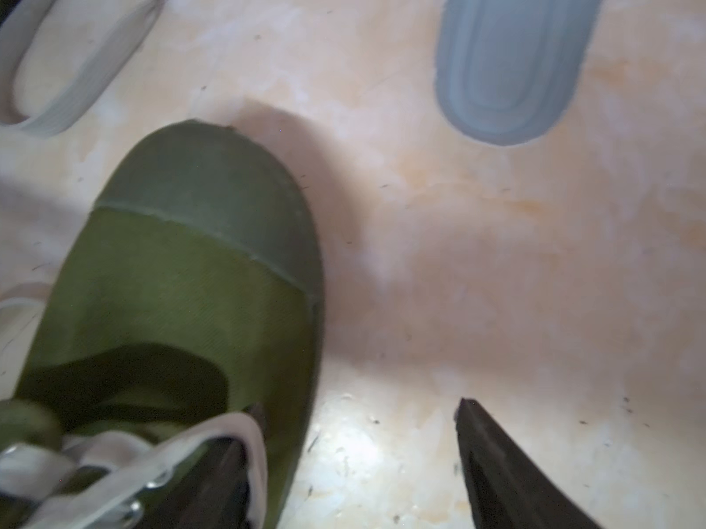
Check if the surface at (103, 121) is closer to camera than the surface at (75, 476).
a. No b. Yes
a. No
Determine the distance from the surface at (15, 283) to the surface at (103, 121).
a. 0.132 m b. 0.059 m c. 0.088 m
c. 0.088 m
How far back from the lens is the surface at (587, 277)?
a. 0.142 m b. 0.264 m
a. 0.142 m
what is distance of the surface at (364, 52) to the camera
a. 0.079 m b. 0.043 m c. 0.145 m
c. 0.145 m
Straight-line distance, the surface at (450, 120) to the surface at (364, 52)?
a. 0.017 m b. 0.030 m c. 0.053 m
c. 0.053 m
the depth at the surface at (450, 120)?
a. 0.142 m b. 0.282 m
a. 0.142 m
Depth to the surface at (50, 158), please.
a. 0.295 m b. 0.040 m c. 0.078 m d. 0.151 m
d. 0.151 m
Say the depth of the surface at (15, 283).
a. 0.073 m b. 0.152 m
b. 0.152 m
